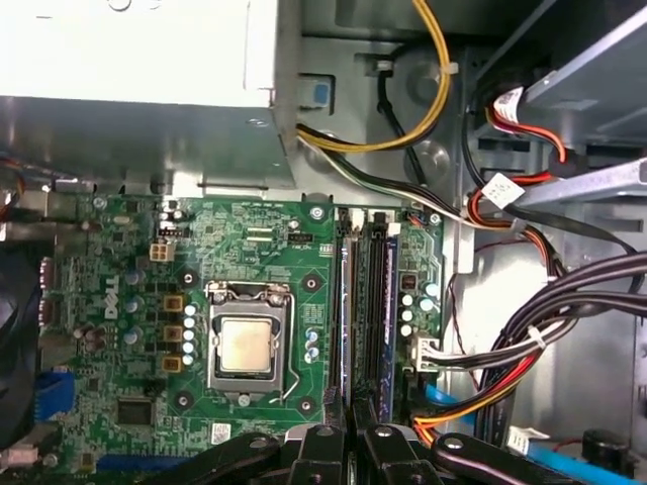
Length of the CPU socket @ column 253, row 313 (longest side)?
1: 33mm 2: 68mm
2

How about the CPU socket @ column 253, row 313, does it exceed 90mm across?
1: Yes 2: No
2

